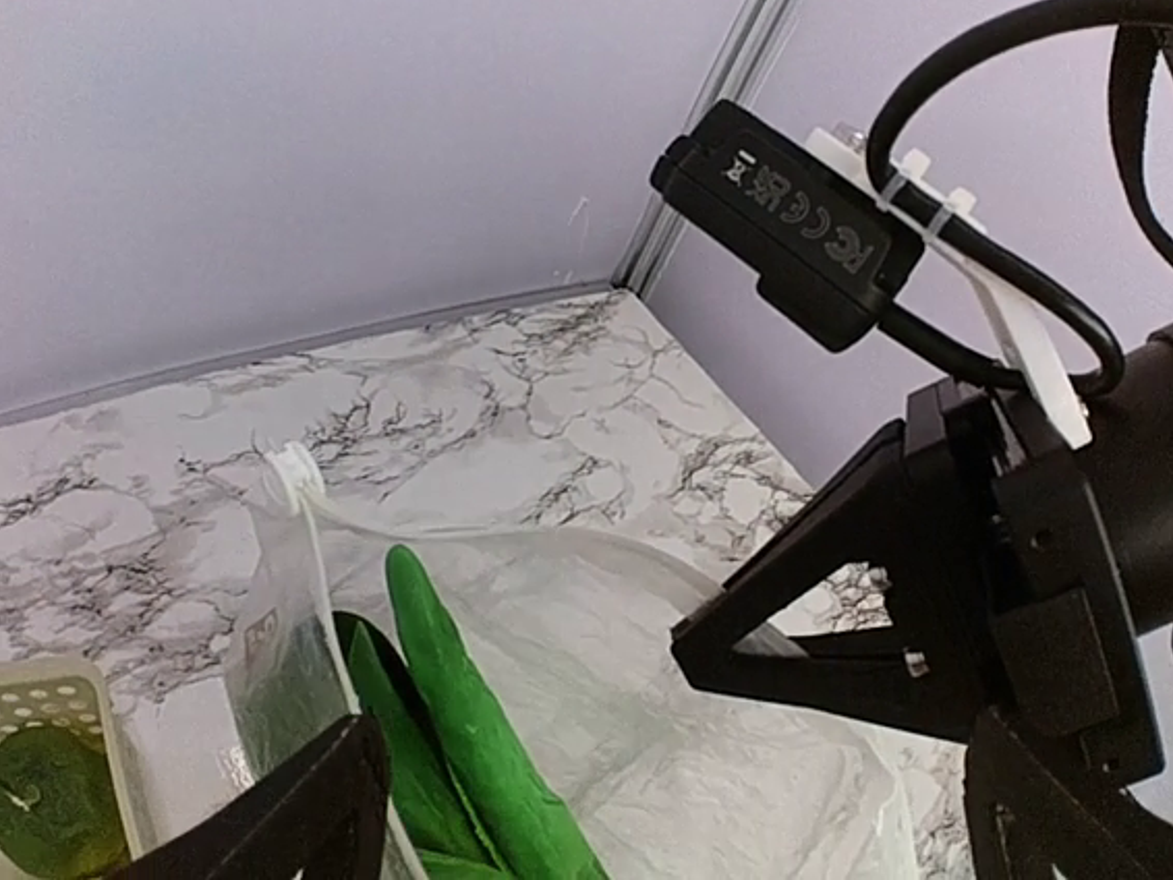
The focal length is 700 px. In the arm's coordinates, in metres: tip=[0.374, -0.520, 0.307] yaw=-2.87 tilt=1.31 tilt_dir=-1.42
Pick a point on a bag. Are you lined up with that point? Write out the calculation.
Bag: pixel (689, 785)
Where the gripper would land, going straight down: below the image
Offset right in the image: about 0.137 m
Offset up in the image: about 0.097 m
Image right, in the arm's axes = (cos(yaw), sin(yaw)) = (cos(-2.87), sin(-2.87)) = (-0.963, -0.268)
Image up, in the arm's axes = (-sin(yaw), cos(yaw)) = (0.268, -0.963)
Move = offset right * image right + offset up * image up = 0.137 * (-0.963, -0.268) + 0.097 * (0.268, -0.963) = (-0.106, -0.130) m
Goal = tip + move = (0.374, -0.520) + (-0.106, -0.130) = (0.268, -0.650) m
Length of the move = sqrt((-0.106)^2 + (-0.130)^2) = 0.168 m
Lined up (within 0.02 m)? 0.168 >= 0.02, so no
